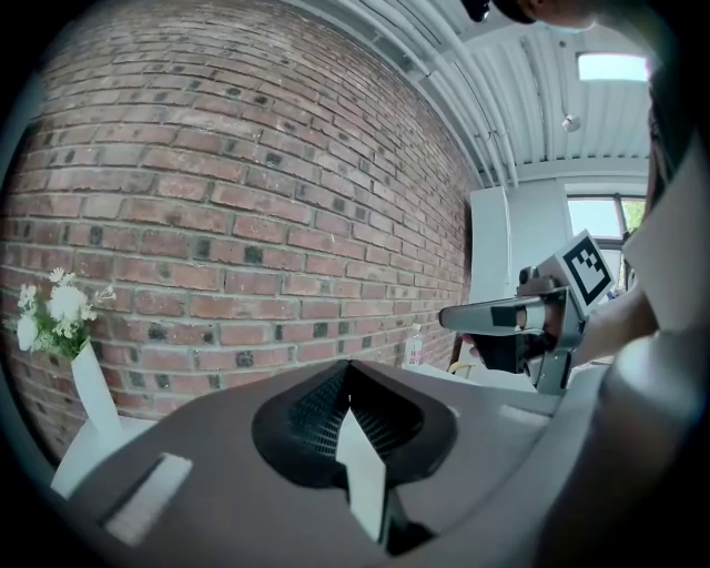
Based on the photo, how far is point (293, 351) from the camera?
0.392m

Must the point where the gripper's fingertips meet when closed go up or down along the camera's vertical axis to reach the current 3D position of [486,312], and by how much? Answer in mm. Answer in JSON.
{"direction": "up", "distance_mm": 27}

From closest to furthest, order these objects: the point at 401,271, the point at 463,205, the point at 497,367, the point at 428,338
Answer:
the point at 497,367
the point at 401,271
the point at 428,338
the point at 463,205

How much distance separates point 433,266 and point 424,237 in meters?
0.164

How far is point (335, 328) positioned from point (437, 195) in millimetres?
882

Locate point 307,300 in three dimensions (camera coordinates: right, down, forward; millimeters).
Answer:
(-114, 45, 411)

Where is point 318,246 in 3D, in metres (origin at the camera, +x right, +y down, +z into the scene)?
(-0.087, -0.091, 0.418)

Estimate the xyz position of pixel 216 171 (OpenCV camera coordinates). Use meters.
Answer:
(-0.287, -0.234, 0.255)

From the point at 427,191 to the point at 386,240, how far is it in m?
0.441

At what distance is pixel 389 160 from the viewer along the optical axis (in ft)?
1.856

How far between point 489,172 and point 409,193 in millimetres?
1746

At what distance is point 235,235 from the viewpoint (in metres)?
0.300

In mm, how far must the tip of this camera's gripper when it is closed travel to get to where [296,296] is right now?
319

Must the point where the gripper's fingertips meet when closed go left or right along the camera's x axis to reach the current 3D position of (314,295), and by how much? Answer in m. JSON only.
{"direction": "left", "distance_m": 0.107}

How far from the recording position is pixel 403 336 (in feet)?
2.222

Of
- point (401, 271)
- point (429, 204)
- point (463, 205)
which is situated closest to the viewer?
point (401, 271)

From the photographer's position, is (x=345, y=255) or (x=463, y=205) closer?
(x=345, y=255)

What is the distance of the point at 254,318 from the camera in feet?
1.097

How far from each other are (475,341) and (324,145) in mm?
561

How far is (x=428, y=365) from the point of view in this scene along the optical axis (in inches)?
29.27

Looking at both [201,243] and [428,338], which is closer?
[201,243]

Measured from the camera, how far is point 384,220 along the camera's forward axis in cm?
56.0

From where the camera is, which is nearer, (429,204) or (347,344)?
(347,344)

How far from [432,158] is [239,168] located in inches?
38.97

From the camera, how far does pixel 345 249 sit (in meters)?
0.469

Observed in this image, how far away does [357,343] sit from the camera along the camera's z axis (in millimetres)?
522

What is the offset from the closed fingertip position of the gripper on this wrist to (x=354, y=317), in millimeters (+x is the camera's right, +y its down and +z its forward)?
(-4, 56, 396)
